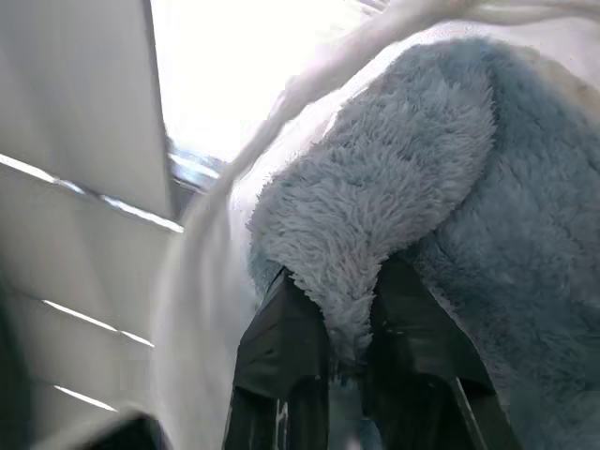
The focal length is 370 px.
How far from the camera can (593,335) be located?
7.2 cm

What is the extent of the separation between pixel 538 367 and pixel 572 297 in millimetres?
18

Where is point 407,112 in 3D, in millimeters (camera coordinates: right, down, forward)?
(23, -24, 77)

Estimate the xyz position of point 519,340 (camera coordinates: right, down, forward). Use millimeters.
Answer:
(50, 26, 81)

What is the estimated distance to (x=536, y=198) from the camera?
7.5 cm

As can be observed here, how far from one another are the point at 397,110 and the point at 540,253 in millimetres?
42

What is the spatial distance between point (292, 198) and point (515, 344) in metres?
0.06

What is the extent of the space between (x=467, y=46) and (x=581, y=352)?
0.225ft

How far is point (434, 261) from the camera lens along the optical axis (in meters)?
0.08

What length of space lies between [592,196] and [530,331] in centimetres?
3.1

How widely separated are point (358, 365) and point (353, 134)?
0.148 feet

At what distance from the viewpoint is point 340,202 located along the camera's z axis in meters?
0.07

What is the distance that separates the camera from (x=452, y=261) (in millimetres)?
81

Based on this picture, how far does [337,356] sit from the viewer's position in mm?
66

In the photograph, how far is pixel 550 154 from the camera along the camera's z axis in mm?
75

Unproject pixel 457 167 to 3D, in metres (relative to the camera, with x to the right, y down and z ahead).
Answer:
(0.033, -0.012, 0.076)

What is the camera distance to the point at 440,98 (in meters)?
0.08

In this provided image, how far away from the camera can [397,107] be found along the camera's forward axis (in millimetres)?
78
